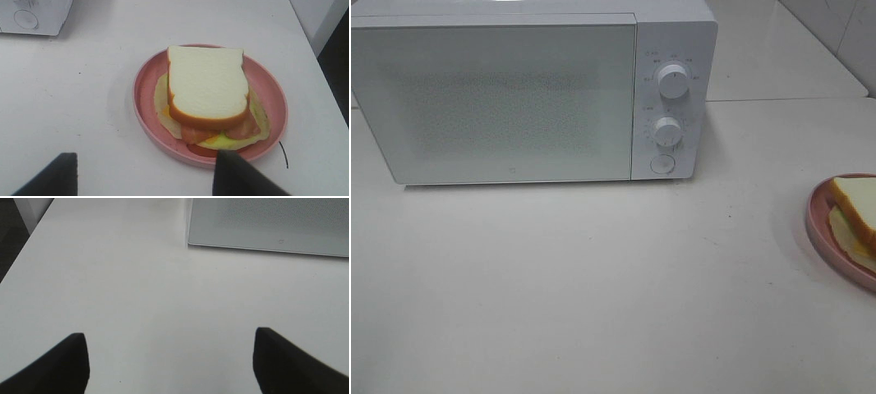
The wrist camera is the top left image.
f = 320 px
I need to know whether the round pink plate seen at x=146, y=87 is less than 70 cm from the hand's fingertips. Answer yes or no. Yes.
Quick one: fingertip distance to the sandwich seen at x=208, y=87? Report lengths in centimetres. Just the number. 29.6
